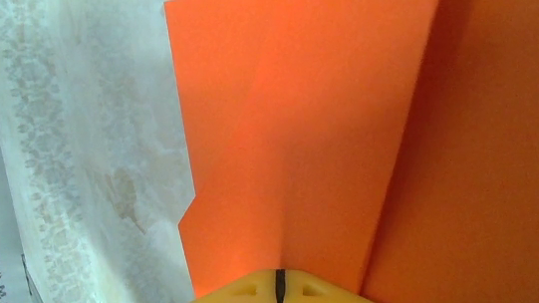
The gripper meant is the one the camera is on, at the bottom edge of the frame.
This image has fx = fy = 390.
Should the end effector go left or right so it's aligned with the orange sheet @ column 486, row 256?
Looks like right.

